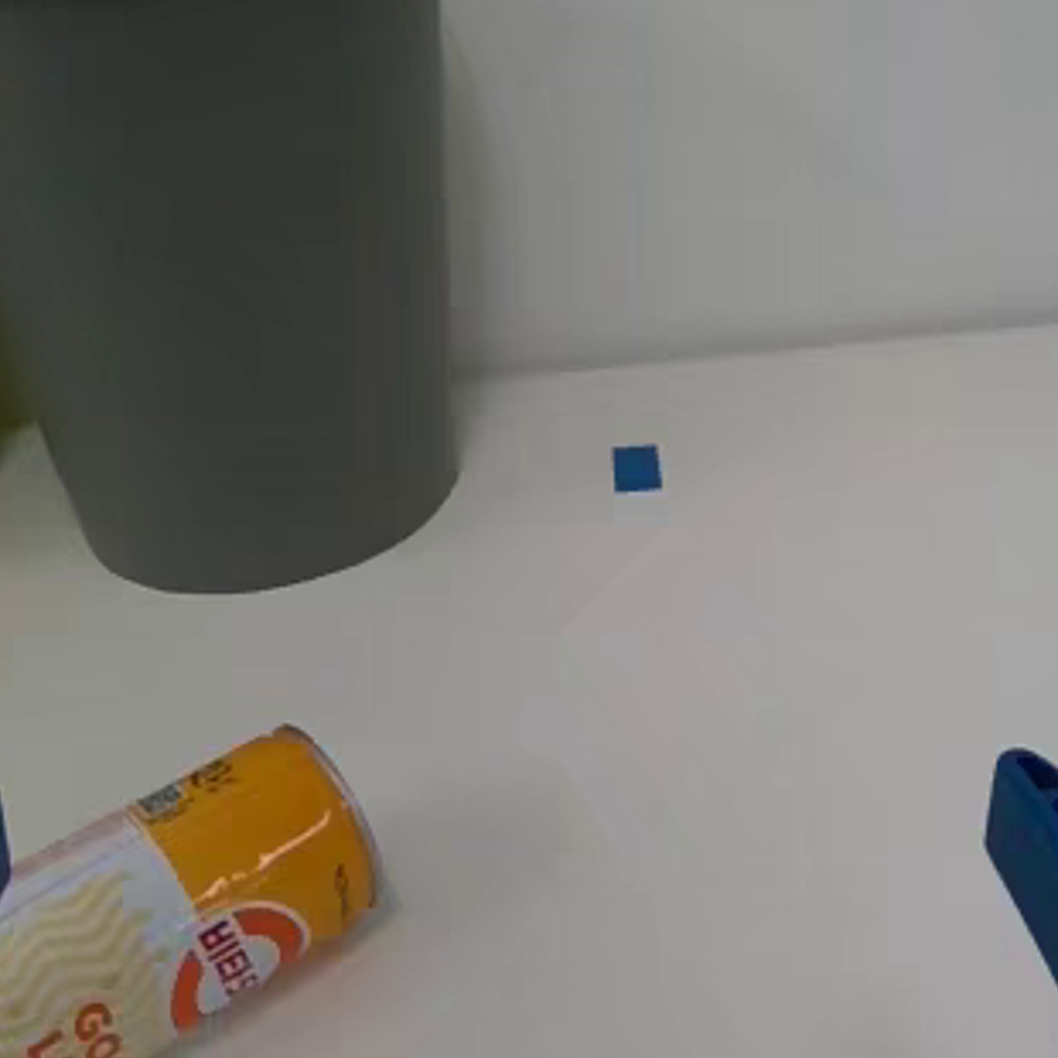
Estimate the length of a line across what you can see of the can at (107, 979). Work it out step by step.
Actual span ≈ 5.5 cm
Edges: (28, 857), (158, 1057)
Span in the image = √((158 - 28)² + (1057 - 857)²) = 239 px
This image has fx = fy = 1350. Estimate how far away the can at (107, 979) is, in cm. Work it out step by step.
Distance = focal length × actual span / span in the image = 1350 × 5.5 / 239 = 31.1 cm
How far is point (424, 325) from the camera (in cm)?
50.7
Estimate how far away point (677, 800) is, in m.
0.382
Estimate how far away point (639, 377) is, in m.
0.636
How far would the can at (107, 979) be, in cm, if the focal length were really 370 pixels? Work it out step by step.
Distance = focal length × actual span / span in the image = 370 × 5.5 / 239 = 8.5 cm
